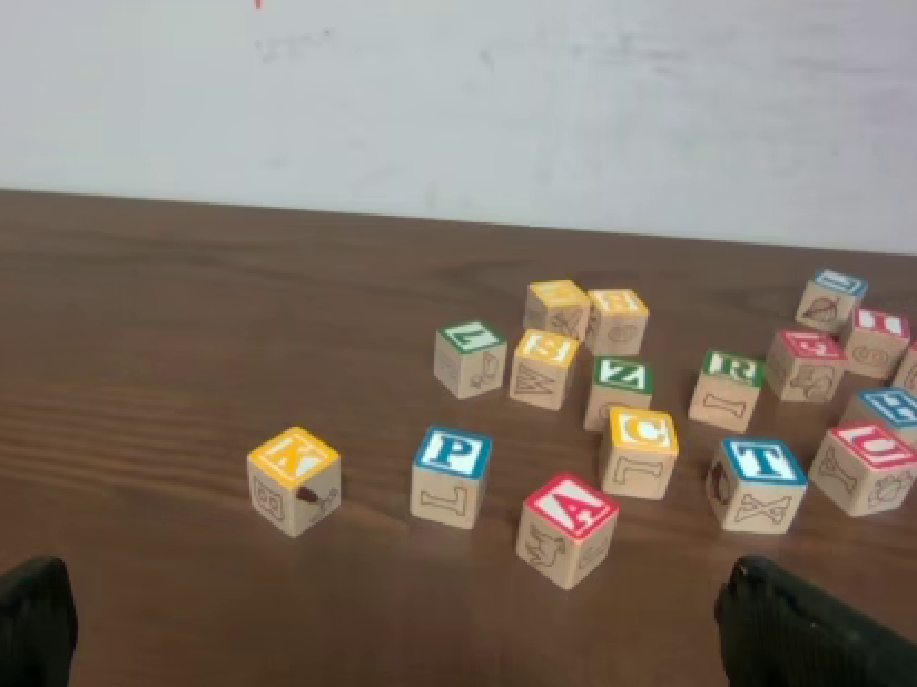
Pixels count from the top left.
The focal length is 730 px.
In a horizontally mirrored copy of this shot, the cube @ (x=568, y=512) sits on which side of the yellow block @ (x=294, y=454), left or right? left
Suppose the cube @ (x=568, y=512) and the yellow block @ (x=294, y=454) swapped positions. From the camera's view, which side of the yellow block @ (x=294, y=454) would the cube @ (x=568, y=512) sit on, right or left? left
